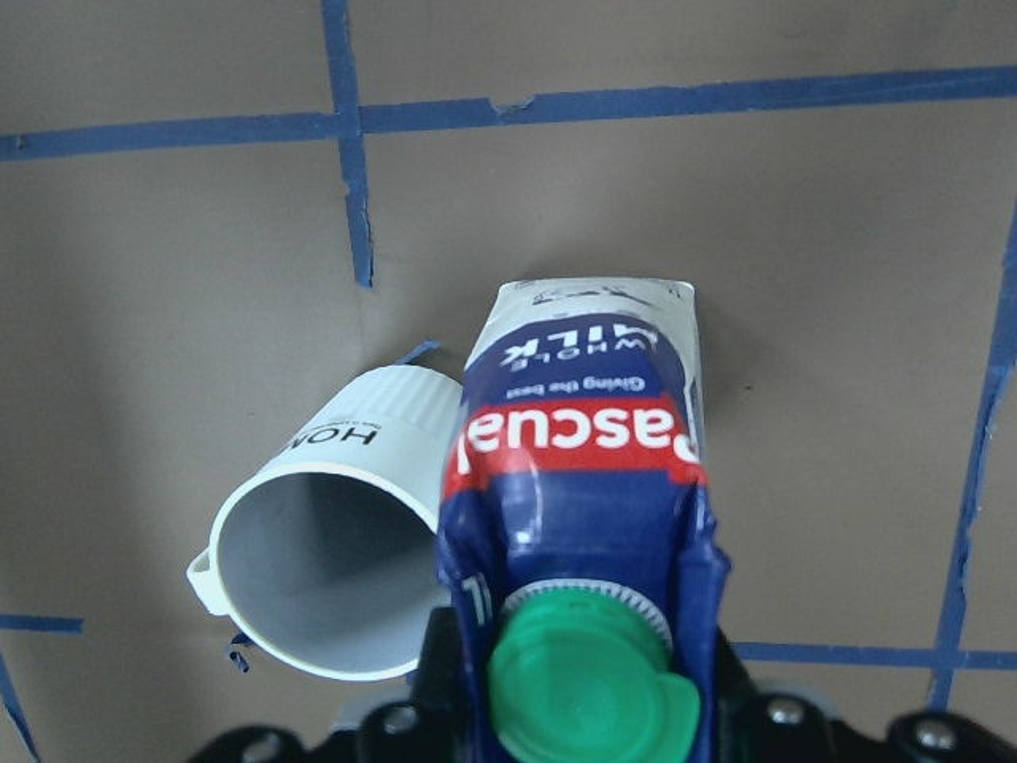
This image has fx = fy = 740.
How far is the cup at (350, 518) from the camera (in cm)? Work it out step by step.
Actual span: about 11.8 cm
Endpoints: (281, 658), (425, 369)
Span in pixels = sqrt((425 - 281)^2 + (658 - 369)^2) = 323 px
Depth = focal length * actual span / span in pixels = 740 * 11.8 / 323 = 27.0 cm
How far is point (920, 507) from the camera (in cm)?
30.3
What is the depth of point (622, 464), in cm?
12.6
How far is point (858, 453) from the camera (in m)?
0.298
